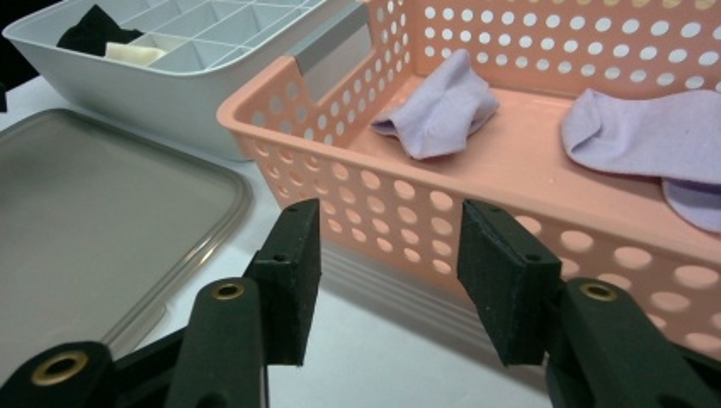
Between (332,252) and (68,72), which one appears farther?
(68,72)

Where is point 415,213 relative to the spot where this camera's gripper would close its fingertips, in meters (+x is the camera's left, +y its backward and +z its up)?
(-0.014, -0.036, 0.003)

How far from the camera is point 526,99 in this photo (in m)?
0.279

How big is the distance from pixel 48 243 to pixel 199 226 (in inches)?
4.29

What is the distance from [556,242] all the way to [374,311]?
95 millimetres

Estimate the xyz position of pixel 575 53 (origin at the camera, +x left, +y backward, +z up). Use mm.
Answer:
(-150, -254, 104)

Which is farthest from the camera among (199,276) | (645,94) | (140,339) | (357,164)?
(645,94)

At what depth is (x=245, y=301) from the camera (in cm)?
6.4

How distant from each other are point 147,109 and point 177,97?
6.0 centimetres

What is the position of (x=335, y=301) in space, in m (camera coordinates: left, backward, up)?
(0.012, -0.190, -0.050)

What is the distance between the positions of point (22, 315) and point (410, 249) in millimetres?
225

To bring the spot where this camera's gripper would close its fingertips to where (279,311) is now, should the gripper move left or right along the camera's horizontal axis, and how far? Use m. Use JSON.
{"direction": "left", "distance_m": 0.025}

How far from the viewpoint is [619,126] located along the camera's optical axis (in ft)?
0.777

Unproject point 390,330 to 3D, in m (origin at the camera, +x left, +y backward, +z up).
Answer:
(-0.015, -0.175, -0.060)

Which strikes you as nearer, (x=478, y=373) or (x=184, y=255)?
(x=478, y=373)

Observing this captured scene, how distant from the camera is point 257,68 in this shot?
0.235 m

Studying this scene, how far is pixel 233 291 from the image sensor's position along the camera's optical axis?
6.8 centimetres

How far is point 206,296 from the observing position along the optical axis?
0.065 metres

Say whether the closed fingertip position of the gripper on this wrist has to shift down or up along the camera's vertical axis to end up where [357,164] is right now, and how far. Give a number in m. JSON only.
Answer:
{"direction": "up", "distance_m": 0.021}

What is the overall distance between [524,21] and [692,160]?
0.137 m

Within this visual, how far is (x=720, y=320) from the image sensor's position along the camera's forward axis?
4.21 inches

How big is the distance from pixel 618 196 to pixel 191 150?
0.983 ft

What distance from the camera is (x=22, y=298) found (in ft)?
0.722

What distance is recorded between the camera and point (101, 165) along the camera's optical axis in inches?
11.94

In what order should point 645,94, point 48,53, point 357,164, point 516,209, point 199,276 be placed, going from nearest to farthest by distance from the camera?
1. point 516,209
2. point 357,164
3. point 199,276
4. point 645,94
5. point 48,53

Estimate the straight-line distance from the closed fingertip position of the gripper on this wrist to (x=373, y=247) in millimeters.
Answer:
78

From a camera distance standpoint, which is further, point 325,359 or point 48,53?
point 48,53
